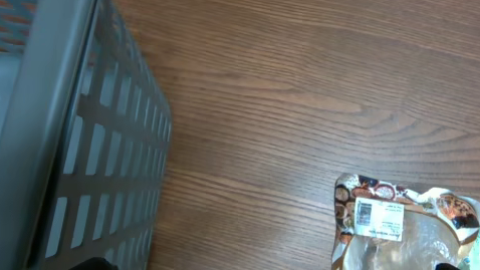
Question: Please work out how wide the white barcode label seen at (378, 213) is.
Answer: 5 cm

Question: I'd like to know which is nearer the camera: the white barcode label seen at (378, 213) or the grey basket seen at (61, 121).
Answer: the grey basket

